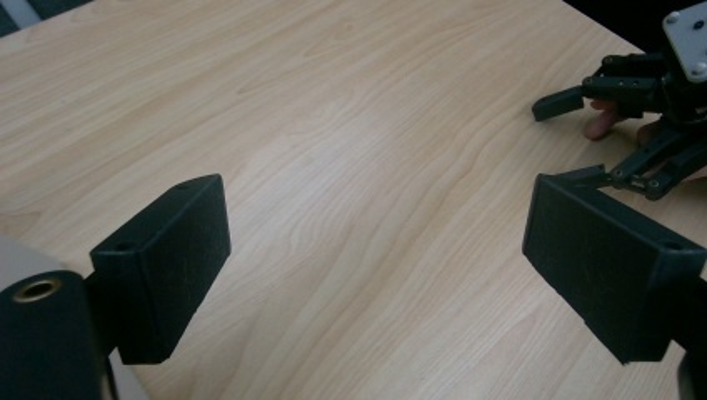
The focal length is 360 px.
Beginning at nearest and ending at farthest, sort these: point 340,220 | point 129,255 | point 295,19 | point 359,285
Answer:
point 129,255
point 359,285
point 340,220
point 295,19

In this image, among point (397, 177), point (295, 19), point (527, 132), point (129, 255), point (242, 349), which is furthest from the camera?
point (295, 19)

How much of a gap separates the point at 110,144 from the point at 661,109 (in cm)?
43.1

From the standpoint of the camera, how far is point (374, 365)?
0.774 ft

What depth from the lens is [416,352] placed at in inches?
9.52

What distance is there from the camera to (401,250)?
27.3 cm

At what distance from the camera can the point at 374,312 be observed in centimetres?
25.1

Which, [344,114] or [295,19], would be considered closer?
[344,114]

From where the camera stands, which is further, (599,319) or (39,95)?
(39,95)

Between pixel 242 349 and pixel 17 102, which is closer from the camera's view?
pixel 242 349

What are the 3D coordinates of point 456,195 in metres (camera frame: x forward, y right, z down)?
(0.299, 0.084, -0.004)

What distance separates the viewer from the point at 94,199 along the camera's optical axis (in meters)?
0.27

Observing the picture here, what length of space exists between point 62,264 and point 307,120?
8.15 inches

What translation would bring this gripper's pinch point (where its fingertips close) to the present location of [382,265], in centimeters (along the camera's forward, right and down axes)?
(15.4, 1.1, 4.6)

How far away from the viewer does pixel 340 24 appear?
0.38 m

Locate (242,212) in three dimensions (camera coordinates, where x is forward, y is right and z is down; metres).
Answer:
(0.274, -0.084, 0.009)

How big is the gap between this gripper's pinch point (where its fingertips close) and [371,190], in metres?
0.18

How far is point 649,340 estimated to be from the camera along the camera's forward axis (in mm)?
70

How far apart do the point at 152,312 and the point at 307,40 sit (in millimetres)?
345

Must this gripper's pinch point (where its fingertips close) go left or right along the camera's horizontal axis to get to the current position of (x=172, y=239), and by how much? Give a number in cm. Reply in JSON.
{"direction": "left", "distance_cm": 4.7}

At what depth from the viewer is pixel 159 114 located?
0.31m

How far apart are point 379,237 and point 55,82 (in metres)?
0.31

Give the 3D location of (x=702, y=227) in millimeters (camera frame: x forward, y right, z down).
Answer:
(311, 302, 24)

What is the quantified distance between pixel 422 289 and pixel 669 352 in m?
0.18

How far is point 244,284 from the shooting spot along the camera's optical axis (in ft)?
0.82

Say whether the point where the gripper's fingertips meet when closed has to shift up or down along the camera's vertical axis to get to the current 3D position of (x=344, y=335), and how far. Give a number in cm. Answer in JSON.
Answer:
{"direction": "down", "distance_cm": 8.9}

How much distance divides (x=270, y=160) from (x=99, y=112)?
15.1 cm
